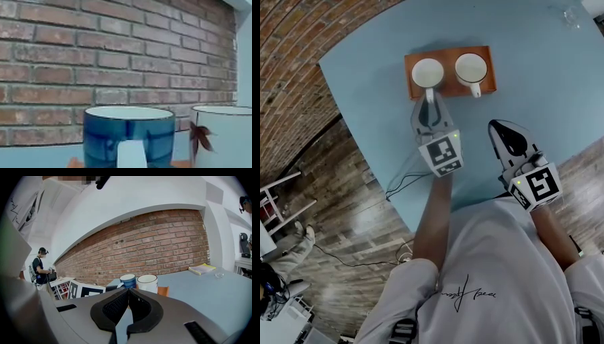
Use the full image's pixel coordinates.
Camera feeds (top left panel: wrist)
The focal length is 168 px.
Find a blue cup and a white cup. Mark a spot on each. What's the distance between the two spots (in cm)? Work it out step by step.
Blue cup: at (128, 132), depth ≈ 11.0 cm
White cup: at (231, 142), depth ≈ 12.1 cm
Gap in the image plane ≈ 8.5 cm
Depth gap = 12.1 − 11.0 = 1.1 cm
Straight-line distance = √(gap in the image plane² + depth gap²) = √(8.5² + 1.1²) = 8.6 cm
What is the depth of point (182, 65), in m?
0.683
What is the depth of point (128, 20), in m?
0.570
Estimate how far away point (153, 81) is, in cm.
61.4
